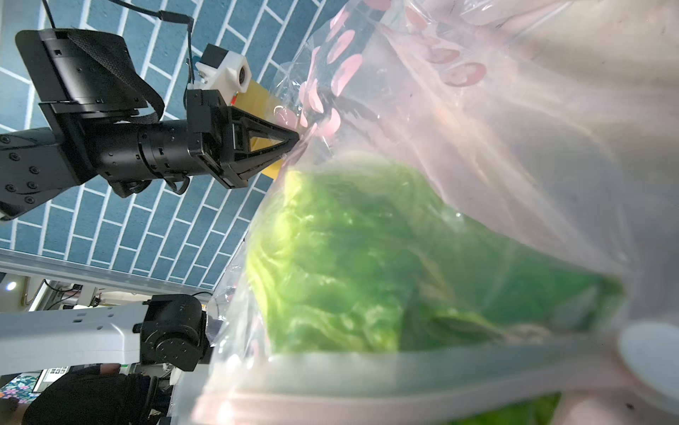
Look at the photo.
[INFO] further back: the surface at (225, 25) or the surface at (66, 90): surface at (225, 25)
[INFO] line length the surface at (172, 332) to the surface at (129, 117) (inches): 10.0
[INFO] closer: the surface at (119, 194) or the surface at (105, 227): surface at (119, 194)
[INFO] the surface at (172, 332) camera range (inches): 12.7
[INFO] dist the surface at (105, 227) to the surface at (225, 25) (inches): 19.3
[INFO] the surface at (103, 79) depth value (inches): 8.1
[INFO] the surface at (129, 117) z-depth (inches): 9.2
